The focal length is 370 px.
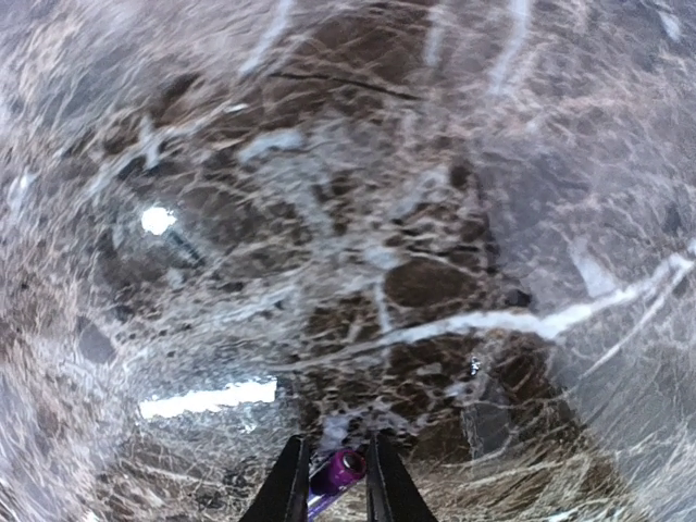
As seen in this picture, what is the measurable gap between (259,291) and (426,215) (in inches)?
1.67

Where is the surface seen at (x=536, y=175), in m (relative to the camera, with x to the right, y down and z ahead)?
(0.045, -0.019, 0.075)

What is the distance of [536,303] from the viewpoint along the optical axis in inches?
3.20

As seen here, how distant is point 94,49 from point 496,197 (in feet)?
0.366

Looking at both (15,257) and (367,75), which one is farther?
(15,257)

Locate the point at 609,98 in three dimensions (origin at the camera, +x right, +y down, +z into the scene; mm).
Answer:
(66, -40, 68)

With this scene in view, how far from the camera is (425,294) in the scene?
0.273ft

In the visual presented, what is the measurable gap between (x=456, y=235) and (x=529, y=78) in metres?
0.041

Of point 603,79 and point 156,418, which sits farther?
point 156,418

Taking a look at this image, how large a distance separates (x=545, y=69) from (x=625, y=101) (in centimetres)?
2.4

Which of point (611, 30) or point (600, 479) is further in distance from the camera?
point (600, 479)

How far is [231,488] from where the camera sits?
10.5cm

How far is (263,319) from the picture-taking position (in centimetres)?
8.9

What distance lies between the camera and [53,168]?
0.279 ft

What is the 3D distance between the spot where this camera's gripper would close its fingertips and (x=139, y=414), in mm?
64

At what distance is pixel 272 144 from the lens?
0.079m

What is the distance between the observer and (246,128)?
78 millimetres

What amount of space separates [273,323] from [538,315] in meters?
0.065

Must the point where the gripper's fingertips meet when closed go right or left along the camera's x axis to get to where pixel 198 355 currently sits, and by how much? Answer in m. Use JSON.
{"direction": "left", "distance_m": 0.038}

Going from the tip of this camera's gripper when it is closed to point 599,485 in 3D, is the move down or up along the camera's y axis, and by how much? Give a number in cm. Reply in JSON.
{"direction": "down", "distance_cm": 2.8}

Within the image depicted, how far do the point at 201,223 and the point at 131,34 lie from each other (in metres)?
0.056

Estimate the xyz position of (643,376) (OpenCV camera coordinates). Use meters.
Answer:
(0.093, 0.035, 0.083)

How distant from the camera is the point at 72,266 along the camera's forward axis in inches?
3.60

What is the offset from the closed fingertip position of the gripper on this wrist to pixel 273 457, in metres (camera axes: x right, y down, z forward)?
(-0.019, 0.006, 0.005)

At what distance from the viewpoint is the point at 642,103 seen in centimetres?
6.7
